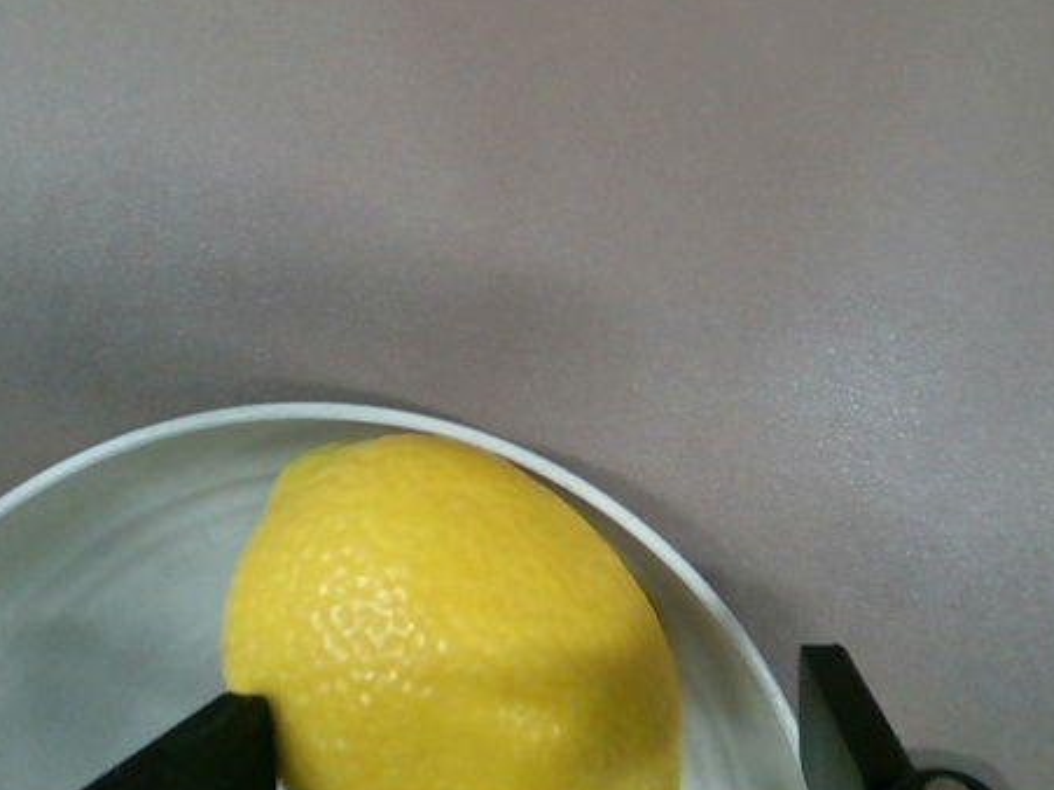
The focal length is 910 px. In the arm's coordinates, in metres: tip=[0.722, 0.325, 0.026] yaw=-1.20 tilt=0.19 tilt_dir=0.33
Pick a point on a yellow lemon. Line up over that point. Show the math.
Yellow lemon: pixel (454, 655)
Where the gripper would land: (535, 660)
Error right in the picture ≈ -0.010 m
Error up in the picture ≈ 0.009 m
Picture right, in the arm's axes = (cos(yaw), sin(yaw)) = (cos(-1.20), sin(-1.20)) = (0.362, -0.932)
Picture up, in the arm's axes = (-sin(yaw), cos(yaw)) = (0.932, 0.362)
Move = error right × picture right + error up × picture up = -0.010 × (0.362, -0.932) + 0.009 × (0.932, 0.362) = (0.005, 0.013) m
Target = tip + move = (0.722, 0.325) + (0.005, 0.013) = (0.727, 0.338) m
Length of the move = √(0.005² + 0.013²) = 0.014 m
Lined up before moving (within 0.02 m)? 0.014 < 0.02, so yes
